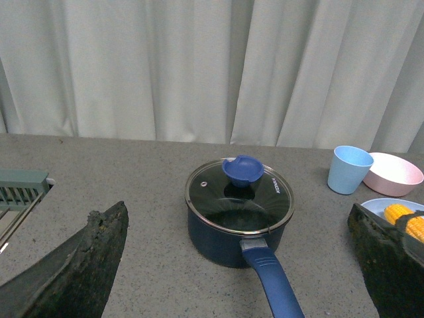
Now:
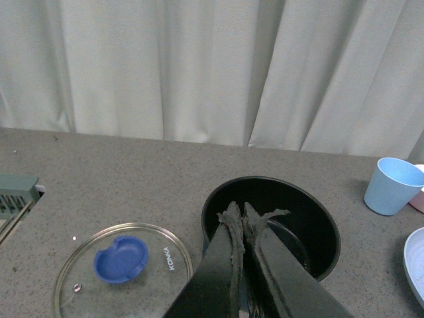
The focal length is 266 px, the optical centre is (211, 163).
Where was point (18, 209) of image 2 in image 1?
[31, 201]
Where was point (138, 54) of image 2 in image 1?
[132, 67]
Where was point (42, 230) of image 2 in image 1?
[54, 212]
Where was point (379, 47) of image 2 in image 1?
[332, 55]
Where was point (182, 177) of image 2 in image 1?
[172, 169]
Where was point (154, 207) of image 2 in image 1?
[147, 192]
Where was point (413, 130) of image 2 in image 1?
[370, 125]
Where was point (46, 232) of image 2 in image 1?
[57, 214]
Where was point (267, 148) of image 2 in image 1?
[246, 145]
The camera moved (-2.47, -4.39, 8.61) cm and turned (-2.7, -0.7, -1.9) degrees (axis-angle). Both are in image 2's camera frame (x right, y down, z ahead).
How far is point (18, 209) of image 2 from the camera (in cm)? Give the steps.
Same point in image 1: (31, 201)
Lens distortion: small
Corrected for the turn = (31, 201) rotated by (2.7, 0.7, 1.9) degrees = (36, 182)
Shift in y = 182 - 209 = -27 px
Pixels from centre = 182 - 163 = 19 px
Depth = (focal length * move down - pixels from centre * move ahead) / shift = (266 * (-4.39) - 19 * 8.61) / (-27) = (-1167.74 - 163.59) / (-27) = -1331.33 / (-27) = 49.3 cm
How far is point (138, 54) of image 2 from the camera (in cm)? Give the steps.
Same point in image 1: (132, 67)
Lens distortion: small
Corrected for the turn = (132, 67) rotated by (2.7, 0.7, 1.9) degrees = (138, 50)
Shift in y = 50 - 54 = -4 px, too small to triangulate
Estimated depth ~ 49.7 cm
